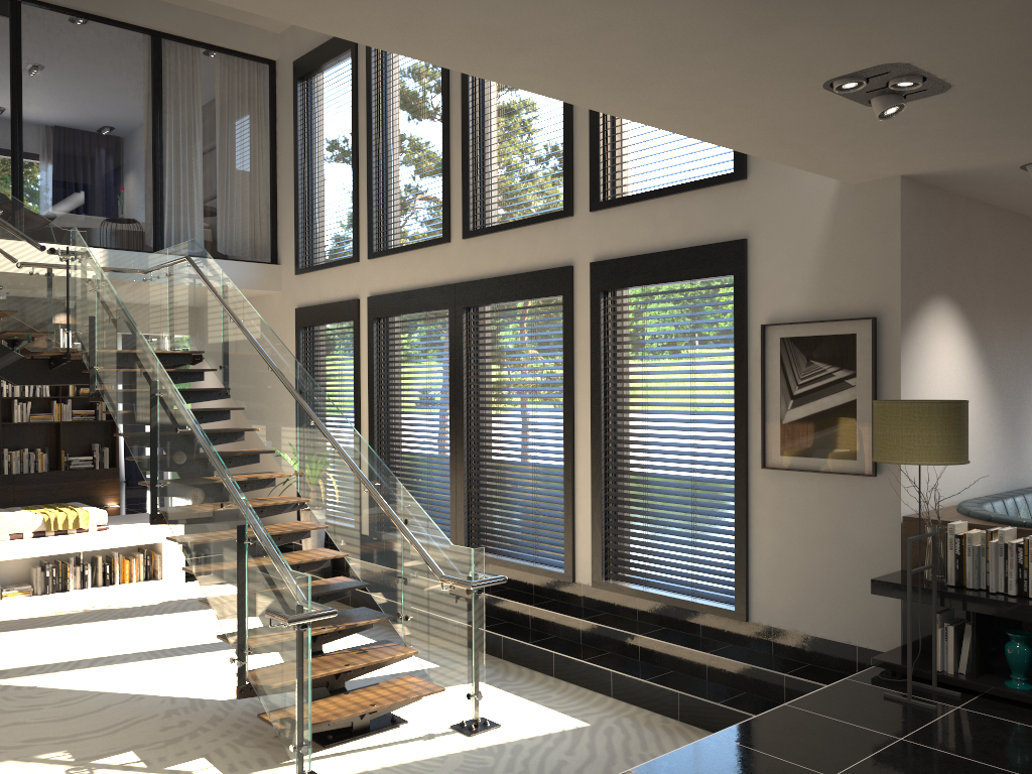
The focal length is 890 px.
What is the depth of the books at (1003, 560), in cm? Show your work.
Opposite edges: (1009, 526), (999, 592)
Actual span ≈ 33.3 cm
Span in the image = √((1009 − 999)² + (592 − 526)²) = 67 px
Depth = focal length × actual span ÷ span in the image = 890 × 33.3 ÷ 67 = 442.3 cm
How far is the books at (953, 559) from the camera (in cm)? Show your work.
Opposite edges: (958, 520), (951, 586)
Actual span ≈ 34.2 cm
Span in the image = √((958 − 951)² + (586 − 520)²) = 66 px
Depth = focal length × actual span ÷ span in the image = 890 × 34.2 ÷ 66 = 461.2 cm
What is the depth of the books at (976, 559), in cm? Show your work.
Opposite edges: (976, 529), (974, 589)
Actual span ≈ 30.7 cm
Span in the image = √((976 − 974)² + (589 − 529)²) = 60 px
Depth = focal length × actual span ÷ span in the image = 890 × 30.7 ÷ 60 = 455.4 cm
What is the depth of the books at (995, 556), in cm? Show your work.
Opposite edges: (995, 527), (992, 594)
Actual span ≈ 33.7 cm
Span in the image = √((995 − 992)² + (594 − 527)²) = 67 px
Depth = focal length × actual span ÷ span in the image = 890 × 33.7 ÷ 67 = 447.7 cm
